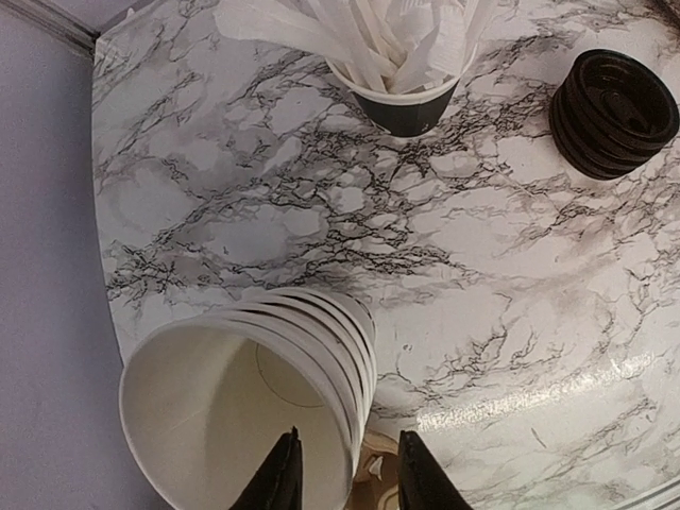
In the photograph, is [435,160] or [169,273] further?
[169,273]

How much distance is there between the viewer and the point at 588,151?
210 millimetres

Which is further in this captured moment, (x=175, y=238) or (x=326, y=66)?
(x=175, y=238)

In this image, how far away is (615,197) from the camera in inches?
9.77

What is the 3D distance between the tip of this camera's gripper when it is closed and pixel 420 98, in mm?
172

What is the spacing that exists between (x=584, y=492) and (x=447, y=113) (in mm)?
387

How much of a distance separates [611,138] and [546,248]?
10.6cm

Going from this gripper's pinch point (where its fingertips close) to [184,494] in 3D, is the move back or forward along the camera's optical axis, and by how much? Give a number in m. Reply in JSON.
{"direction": "forward", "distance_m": 0.018}

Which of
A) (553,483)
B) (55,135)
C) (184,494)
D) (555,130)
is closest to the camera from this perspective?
(184,494)

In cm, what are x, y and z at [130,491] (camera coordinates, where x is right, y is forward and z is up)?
(-26.9, 32.7, -28.4)

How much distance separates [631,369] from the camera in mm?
246

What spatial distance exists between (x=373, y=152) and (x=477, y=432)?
25.7 centimetres

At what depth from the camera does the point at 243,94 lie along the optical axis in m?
0.309

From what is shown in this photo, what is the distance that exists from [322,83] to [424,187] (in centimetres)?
13.2

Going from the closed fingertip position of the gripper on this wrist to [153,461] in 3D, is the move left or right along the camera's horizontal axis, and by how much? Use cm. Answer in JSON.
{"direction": "left", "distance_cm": 7.7}

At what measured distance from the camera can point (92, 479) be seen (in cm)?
28.6

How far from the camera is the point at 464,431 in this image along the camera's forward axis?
27.7cm

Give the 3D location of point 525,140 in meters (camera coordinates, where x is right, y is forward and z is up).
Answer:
(0.150, 0.263, 0.102)

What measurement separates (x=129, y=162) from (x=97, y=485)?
0.373 meters

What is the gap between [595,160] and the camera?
0.701 ft

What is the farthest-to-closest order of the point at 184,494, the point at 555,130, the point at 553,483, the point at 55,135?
the point at 55,135 > the point at 553,483 > the point at 555,130 > the point at 184,494

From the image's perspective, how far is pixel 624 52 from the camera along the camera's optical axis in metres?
0.238

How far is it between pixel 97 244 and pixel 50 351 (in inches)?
5.52

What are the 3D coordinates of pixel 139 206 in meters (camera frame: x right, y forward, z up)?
(-0.219, 0.334, 0.059)

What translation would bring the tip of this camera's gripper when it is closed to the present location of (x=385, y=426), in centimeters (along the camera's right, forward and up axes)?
(3.3, 19.6, -9.0)

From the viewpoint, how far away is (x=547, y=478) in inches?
10.27

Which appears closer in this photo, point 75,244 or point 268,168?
point 268,168
